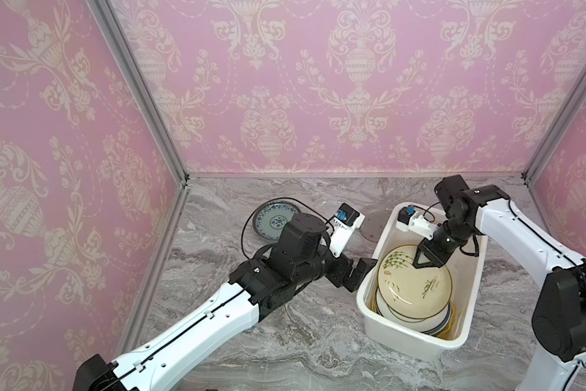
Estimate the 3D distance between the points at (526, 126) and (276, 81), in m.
0.769
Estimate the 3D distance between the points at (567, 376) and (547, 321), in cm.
12.0
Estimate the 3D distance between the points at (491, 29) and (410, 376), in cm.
85.6
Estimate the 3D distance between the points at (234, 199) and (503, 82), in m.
0.872
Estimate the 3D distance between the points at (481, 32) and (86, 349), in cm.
118.4
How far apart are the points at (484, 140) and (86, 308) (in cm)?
118.2
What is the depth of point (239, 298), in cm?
51.2
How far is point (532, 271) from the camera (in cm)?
55.2
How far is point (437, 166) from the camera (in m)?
1.252
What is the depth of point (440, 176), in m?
1.245
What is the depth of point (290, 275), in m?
0.570
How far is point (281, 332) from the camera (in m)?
0.896
